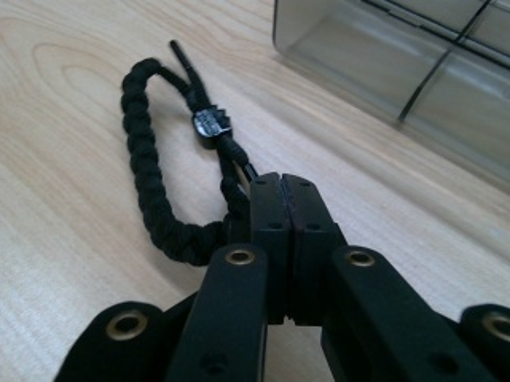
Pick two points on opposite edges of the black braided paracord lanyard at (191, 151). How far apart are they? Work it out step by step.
Physical size ≈ 3.9 cm
Endpoints: (136, 178), (232, 132)
Apparent size = sqrt((232 - 136)^2 + (178 - 132)^2) = 106 px
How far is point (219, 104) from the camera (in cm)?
14.4
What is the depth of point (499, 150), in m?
0.135
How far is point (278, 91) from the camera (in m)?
0.148
